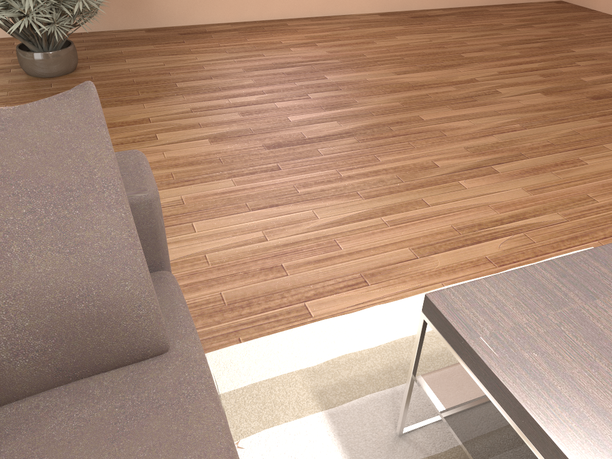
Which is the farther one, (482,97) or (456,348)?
(482,97)

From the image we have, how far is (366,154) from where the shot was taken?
3109 mm

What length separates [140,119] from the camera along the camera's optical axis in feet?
11.2

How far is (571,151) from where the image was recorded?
10.6ft

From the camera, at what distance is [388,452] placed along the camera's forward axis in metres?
1.53

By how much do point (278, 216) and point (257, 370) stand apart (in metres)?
0.94

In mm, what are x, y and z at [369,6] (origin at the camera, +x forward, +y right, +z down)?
(5998, 714, -2526)

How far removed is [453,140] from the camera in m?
3.31

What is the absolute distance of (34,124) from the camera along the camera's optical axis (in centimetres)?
107

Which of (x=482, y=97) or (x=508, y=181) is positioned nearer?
(x=508, y=181)

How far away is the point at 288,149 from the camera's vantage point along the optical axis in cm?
314

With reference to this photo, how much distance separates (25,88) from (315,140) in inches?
86.7

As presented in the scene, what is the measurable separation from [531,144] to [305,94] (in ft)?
5.22

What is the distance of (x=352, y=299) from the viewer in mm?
2072

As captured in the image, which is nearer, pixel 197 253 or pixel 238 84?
pixel 197 253

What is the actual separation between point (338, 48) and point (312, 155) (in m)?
2.19

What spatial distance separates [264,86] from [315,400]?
284cm

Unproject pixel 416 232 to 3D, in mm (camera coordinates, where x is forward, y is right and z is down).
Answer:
(2463, 512, 15)

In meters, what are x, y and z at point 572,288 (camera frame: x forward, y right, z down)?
(1.30, 0.65, 0.14)

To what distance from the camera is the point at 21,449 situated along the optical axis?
88cm

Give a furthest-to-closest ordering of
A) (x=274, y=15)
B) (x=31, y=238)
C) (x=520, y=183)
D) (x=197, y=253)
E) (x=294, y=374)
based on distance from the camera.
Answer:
(x=274, y=15)
(x=520, y=183)
(x=197, y=253)
(x=294, y=374)
(x=31, y=238)

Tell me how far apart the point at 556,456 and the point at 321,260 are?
1400 millimetres

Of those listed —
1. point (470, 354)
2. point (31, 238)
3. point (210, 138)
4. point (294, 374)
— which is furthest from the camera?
point (210, 138)
